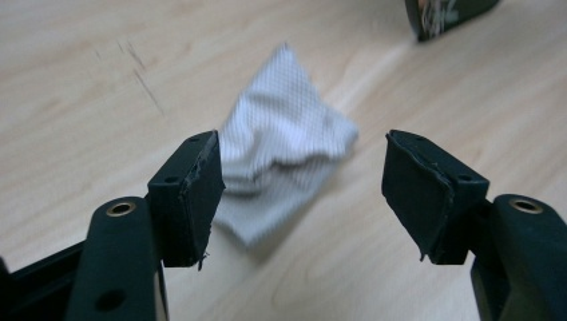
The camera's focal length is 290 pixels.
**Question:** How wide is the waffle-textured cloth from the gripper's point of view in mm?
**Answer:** 102

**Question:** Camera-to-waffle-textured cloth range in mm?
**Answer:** 174

